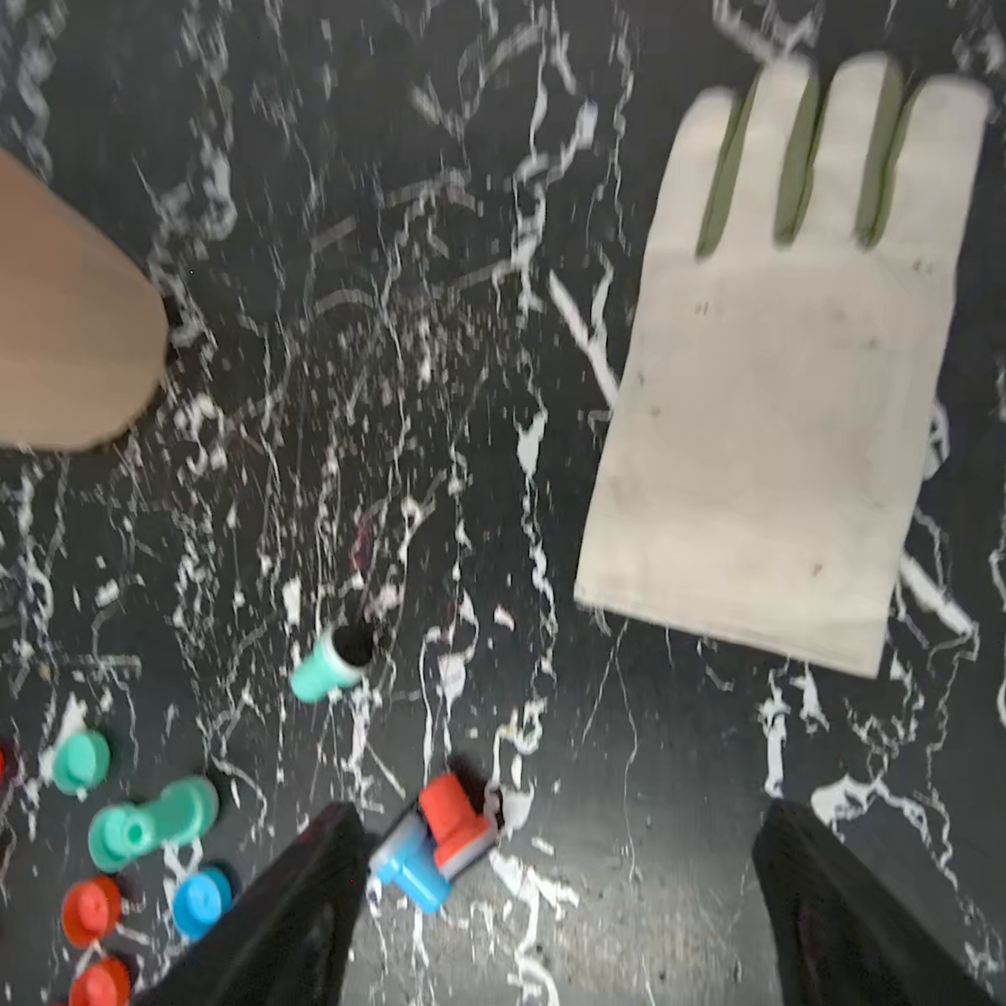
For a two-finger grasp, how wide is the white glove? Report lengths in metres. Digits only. 0.129
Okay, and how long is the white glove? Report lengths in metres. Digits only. 0.250
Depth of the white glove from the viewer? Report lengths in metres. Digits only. 0.243
